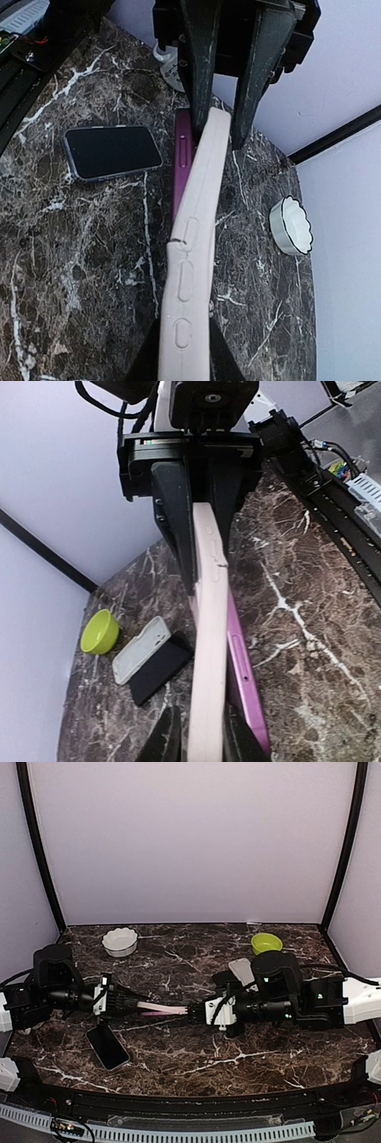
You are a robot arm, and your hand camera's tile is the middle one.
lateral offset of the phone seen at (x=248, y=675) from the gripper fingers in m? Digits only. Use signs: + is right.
+0.018
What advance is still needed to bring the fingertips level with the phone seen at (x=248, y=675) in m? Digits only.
0.009
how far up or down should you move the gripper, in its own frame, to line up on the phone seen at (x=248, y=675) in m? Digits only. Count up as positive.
+0.013
